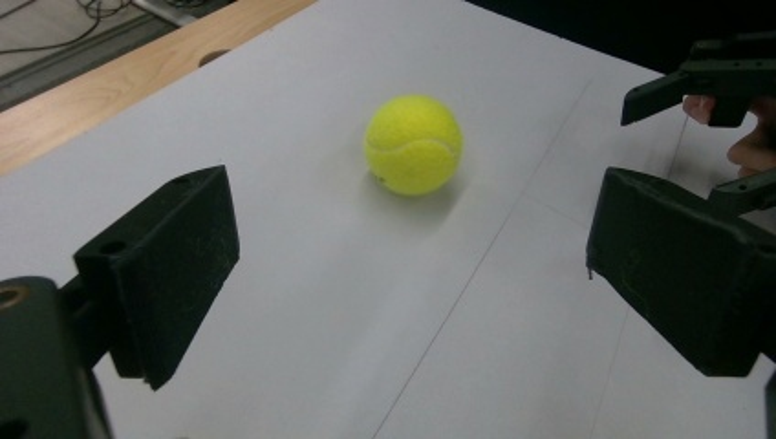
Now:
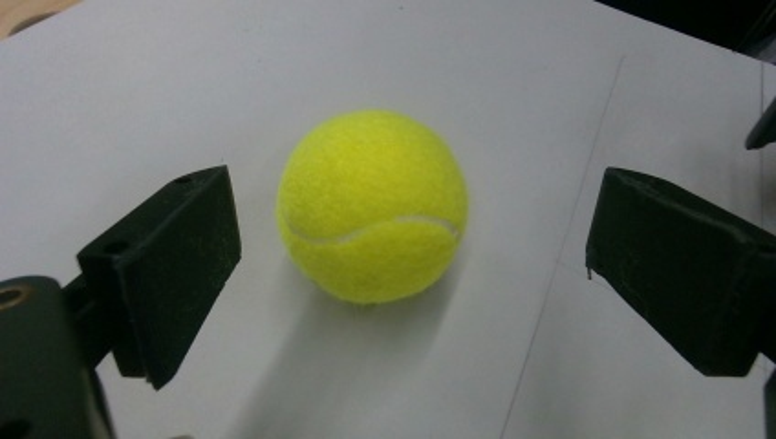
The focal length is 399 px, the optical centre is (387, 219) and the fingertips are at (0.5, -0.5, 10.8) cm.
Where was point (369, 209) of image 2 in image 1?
[411, 134]
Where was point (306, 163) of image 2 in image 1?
[383, 115]
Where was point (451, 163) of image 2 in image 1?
[452, 119]
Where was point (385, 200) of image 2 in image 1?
[419, 130]
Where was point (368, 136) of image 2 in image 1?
[413, 103]
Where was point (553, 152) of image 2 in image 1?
[529, 136]
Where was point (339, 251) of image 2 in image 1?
[396, 154]
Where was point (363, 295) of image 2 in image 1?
[406, 181]
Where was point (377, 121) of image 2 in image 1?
[417, 98]
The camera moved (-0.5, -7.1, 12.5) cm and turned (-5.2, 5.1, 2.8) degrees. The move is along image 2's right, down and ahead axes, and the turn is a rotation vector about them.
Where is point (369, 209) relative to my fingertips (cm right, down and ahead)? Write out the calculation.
Same point in image 1: (411, 134)
Lens distortion: small
Corrected for the turn = (411, 134) rotated by (5.2, -5.1, -2.8) degrees = (370, 95)
Disparity in y = 95 − 209 = -114 px
Pixels from centre = 95 − 219 = -124 px
Depth = (focal length × move down − pixels from centre × move ahead) ÷ disparity = (399 × (-7.1) − (-124) × 12.5) ÷ (-114) = (-2832.9 − (-1550)) ÷ (-114) = -1282.9 ÷ (-114) = 11.3 cm
Right of the camera = (x − centre x) × depth ÷ focal length = (369 − 387) × 11.3 ÷ 399 = -0.5 cm
Down from the camera = (y − centre y) × depth ÷ focal length = (209 − 219) × 11.3 ÷ 399 = -0.3 cm
From the fingertips = (right, down, depth) − fingertips = (-0.5, -0.3, 11.3) − (0.5, -0.5, 10.8) = (-1.0, 0.2, 0.5) cm
Would closing now pinch that exact spot? yes
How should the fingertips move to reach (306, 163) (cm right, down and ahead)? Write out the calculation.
Same point in image 1: (383, 115)
Lens distortion: small
Corrected for the turn = (383, 115) rotated by (5.2, -5.1, -2.8) degrees = (341, 76)
Disparity in y = 76 − 163 = -87 px
Pixels from centre = 76 − 219 = -143 px
Depth = (focal length × move down − pixels from centre × move ahead) ÷ disparity = (399 × (-7.1) − (-143) × 12.5) ÷ (-87) = (-2832.9 − (-1787.5)) ÷ (-87) = -1045.4 ÷ (-87) = 12.0 cm
Right of the camera = (x − centre x) × depth ÷ focal length = (306 − 387) × 12.0 ÷ 399 = -2.4 cm
Down from the camera = (y − centre y) × depth ÷ focal length = (163 − 219) × 12.0 ÷ 399 = -1.7 cm
From the fingertips = (right, down, depth) − fingertips = (-2.4, -1.7, 12.0) − (0.5, -0.5, 10.8) = (-2.9, -1.2, 1.2) cm
Would closing now pinch that exact spot? no
